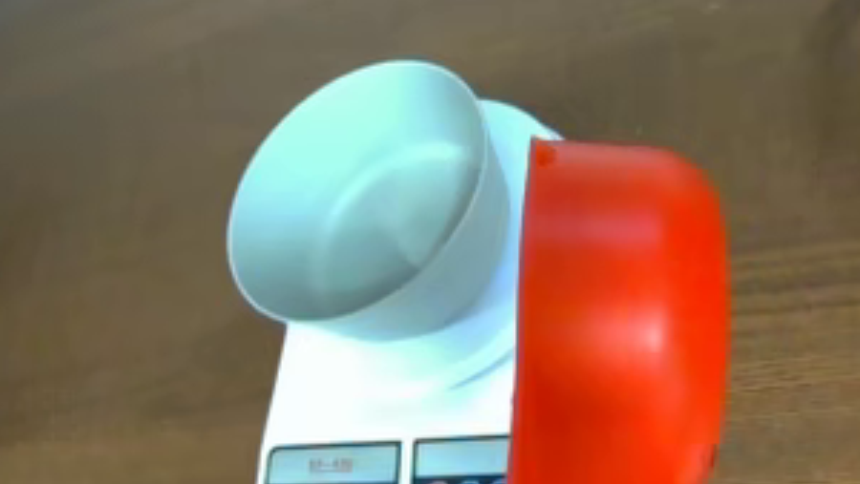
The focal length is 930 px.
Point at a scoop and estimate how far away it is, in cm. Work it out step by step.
Position in the image: (623, 270)
Edge pixels: (516, 369), (722, 385)
Span in pixels = √((722 - 516)² + (385 - 369)²) = 207 px
Physical span ≈ 2.5 cm
Distance from the camera = focal length × physical span / span in pixels = 930 × 2.5 / 207 = 11.2 cm
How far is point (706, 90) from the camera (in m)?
0.423
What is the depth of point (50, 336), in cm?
54.8
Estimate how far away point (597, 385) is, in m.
0.106
